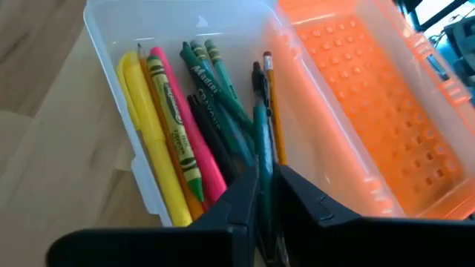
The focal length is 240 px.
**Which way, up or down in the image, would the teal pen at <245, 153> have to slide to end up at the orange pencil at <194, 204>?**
Down

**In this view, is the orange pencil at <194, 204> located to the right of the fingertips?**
Nope

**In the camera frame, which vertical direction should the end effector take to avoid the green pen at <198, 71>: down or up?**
Down

